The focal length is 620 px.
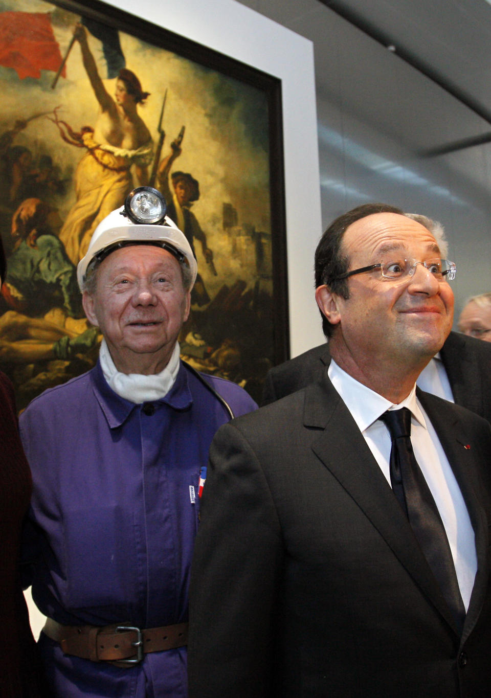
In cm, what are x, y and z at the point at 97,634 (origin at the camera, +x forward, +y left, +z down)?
(202, 48, 93)

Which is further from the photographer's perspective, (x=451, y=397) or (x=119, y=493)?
(x=451, y=397)

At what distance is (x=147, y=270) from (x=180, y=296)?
7.2 inches

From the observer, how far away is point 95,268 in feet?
8.20

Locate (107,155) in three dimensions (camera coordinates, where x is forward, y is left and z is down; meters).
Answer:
(4.14, 0.92, -1.30)

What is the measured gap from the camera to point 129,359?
2375 millimetres

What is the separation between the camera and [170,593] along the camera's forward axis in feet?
6.76

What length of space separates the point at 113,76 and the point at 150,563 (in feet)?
11.1

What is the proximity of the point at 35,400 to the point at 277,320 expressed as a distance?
2.97 meters

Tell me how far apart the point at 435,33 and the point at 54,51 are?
614 centimetres

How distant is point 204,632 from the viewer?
173 centimetres

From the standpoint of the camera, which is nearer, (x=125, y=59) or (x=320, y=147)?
(x=125, y=59)

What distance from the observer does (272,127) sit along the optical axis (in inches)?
208

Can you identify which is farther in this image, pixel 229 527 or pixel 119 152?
pixel 119 152

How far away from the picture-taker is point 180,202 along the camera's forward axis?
4590mm

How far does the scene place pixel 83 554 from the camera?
2.04 m

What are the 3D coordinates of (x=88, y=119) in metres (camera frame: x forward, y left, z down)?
(4.05, 1.02, -1.50)

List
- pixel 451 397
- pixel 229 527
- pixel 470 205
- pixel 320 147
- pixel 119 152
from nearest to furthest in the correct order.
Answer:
pixel 229 527, pixel 451 397, pixel 119 152, pixel 320 147, pixel 470 205

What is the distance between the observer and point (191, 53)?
4691 mm

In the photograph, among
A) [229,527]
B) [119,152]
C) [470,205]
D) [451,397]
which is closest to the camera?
[229,527]

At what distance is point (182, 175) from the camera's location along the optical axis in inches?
181

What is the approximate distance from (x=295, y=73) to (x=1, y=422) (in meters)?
4.47

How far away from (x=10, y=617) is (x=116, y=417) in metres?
0.74
